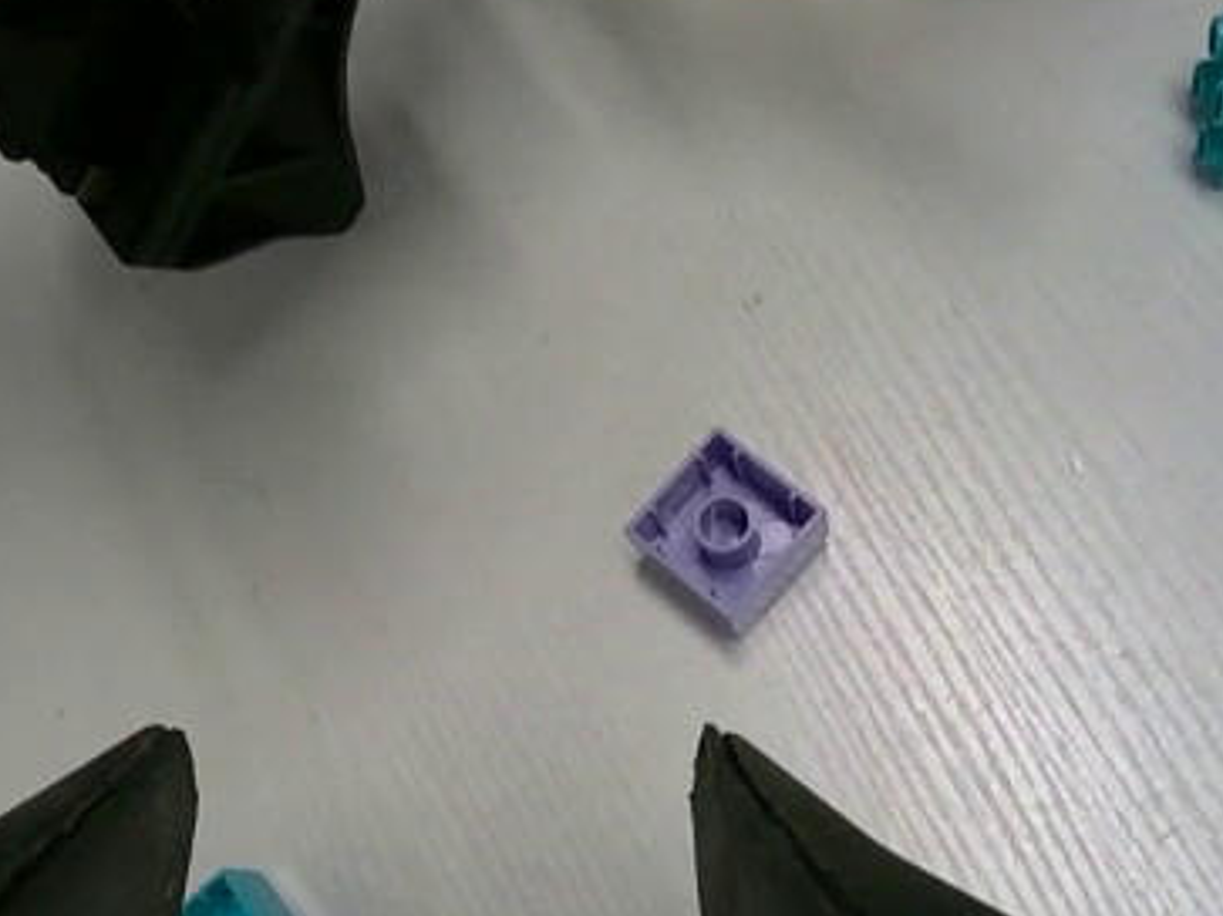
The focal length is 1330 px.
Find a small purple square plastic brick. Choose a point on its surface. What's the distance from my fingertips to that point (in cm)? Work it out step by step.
Where the fingertips would meet: at (440, 763), depth ≈ 14.9 cm
Small purple square plastic brick: at (732, 530), depth ≈ 30.1 cm
Forward = object depth − fingertip depth = 30.1 − 14.9 = 15.2 cm
Right of the fingertips ≈ 6.0 cm
Down from the fingertips ≈ -3.6 cm
Straight-line distance = √(forward² + right² + down²) = √(15.2² + 6.0² + (-3.6)²) = 16.7 cm
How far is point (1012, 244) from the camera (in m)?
0.308
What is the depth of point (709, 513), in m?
0.294
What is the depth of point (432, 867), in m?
0.311
